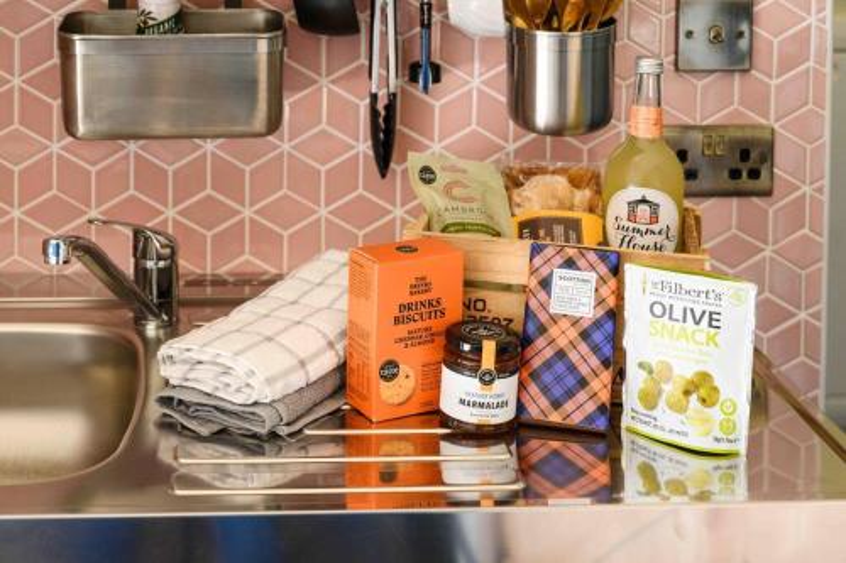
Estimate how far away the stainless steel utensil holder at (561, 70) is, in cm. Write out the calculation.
Edges: (561, 32), (561, 136)
Actual size ≈ 10.7 cm
Size in pixels = 136 - 32 = 104 px
Focal length ≈ 1990 px
Depth = focal length · actual size / size in pixels = 1990 · 10.7 / 104 = 204.7 cm
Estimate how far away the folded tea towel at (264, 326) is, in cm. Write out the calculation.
Edges: (160, 375), (347, 267)
Actual size ≈ 20.0 cm
Size in pixels = √((347 - 160)² + (375 - 267)²) = 216 px
Depth = focal length · actual size / size in pixels = 1990 · 20.0 / 216 = 184.3 cm
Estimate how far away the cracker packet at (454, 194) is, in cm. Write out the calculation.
Edges: (414, 194), (507, 194)
Actual size ≈ 9.0 cm
Size in pixels = 507 - 414 = 93 px
Depth = focal length · actual size / size in pixels = 1990 · 9.0 / 93 = 192.6 cm
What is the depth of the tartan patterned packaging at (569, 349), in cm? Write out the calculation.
Edges: (578, 246), (560, 426)
Actual size ≈ 16.4 cm
Size in pixels = √((578 - 560)² + (426 - 246)²) = 181 px
Depth = focal length · actual size / size in pixels = 1990 · 16.4 / 181 = 180.3 cm
